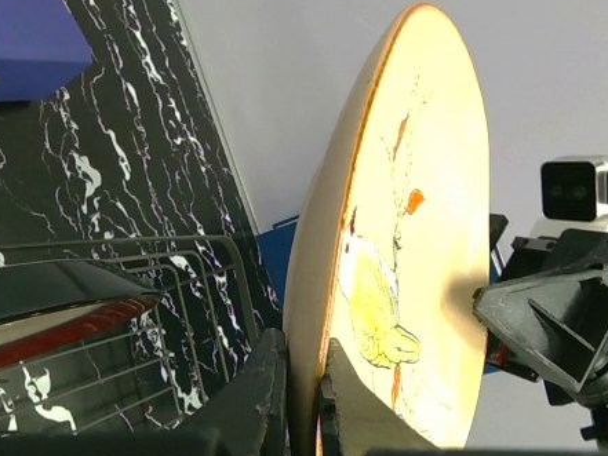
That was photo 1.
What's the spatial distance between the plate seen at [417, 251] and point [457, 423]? about 9.3 centimeters
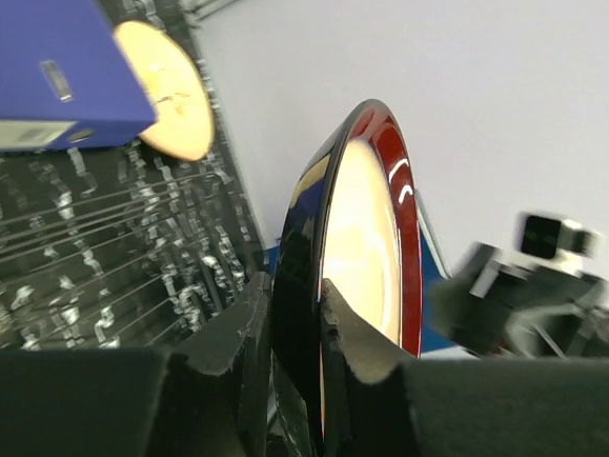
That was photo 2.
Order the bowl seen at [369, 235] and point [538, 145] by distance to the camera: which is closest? the bowl seen at [369, 235]
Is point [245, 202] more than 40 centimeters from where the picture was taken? yes
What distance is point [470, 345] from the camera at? about 36.0 centimeters
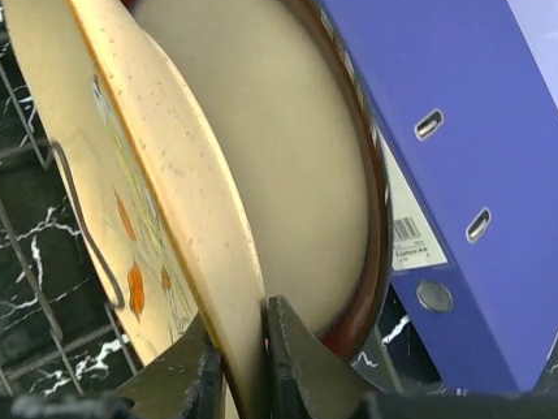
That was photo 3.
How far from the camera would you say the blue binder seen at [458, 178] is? about 36.1 centimeters
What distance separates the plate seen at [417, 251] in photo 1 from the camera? about 22.2 centimeters
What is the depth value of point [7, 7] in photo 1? about 38.4 centimeters
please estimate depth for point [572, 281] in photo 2 about 33.9 centimeters
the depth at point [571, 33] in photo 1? about 65.2 centimeters
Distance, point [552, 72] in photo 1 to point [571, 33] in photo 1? about 4.7 centimeters
